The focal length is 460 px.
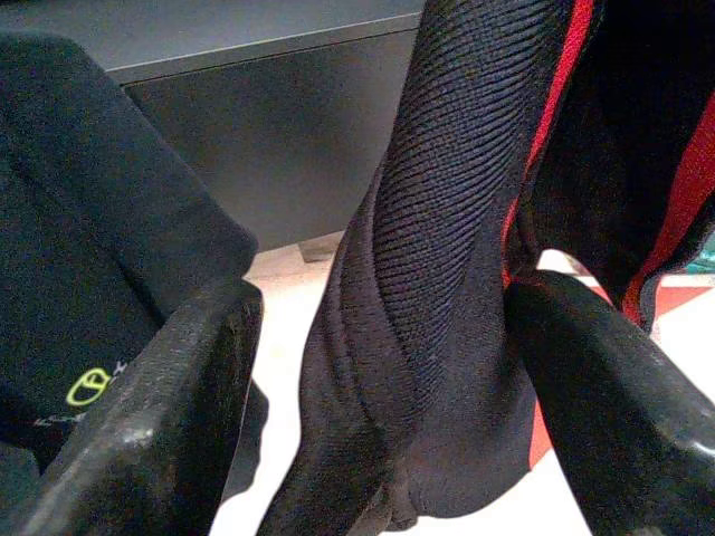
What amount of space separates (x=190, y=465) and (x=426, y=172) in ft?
0.172

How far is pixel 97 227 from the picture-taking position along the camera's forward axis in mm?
256

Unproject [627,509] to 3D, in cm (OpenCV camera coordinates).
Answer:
(3.6, 3.3, 6.1)

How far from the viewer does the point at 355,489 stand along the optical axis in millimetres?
83

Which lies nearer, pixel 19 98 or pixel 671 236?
pixel 671 236

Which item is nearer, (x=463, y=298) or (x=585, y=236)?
(x=463, y=298)

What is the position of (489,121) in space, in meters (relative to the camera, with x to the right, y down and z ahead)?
(0.019, -0.021, 0.066)

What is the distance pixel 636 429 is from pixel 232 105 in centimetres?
46.2

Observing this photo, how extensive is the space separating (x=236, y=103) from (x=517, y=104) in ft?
1.413

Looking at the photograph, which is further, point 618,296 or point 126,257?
point 126,257

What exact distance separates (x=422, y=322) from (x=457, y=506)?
7.0 centimetres

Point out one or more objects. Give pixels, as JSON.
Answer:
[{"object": "black garment", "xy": [101, 280]}]

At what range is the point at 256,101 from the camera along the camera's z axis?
1.500ft

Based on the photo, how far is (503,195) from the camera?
7.2 centimetres

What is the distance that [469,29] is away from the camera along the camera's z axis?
0.199 ft

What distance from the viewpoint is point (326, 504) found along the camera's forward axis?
7.7 centimetres

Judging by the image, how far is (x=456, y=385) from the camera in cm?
9.2

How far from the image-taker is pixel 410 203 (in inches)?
2.61
